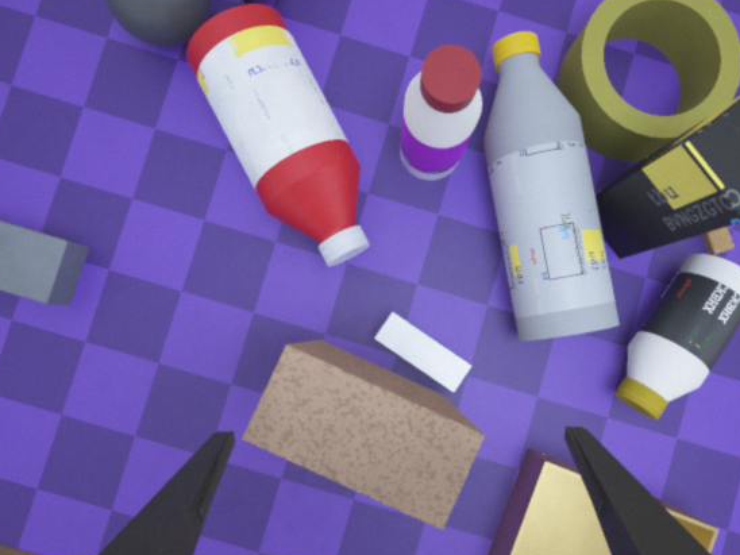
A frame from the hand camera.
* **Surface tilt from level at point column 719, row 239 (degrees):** 2 degrees
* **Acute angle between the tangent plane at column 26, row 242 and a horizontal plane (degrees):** 0 degrees
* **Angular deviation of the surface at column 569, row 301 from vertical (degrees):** 79 degrees
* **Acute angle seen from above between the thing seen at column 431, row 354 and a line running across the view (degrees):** 34 degrees
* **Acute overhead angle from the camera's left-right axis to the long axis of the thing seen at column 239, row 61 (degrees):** 62 degrees
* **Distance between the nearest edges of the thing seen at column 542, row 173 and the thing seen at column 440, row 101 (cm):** 1.0 cm
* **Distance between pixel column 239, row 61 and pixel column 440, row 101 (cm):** 12.9 cm
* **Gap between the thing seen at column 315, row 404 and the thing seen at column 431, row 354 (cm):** 0.5 cm
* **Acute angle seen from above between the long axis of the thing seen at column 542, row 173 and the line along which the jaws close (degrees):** 81 degrees
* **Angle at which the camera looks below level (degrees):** 84 degrees
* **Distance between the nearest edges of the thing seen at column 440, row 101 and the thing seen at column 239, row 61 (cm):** 3.1 cm
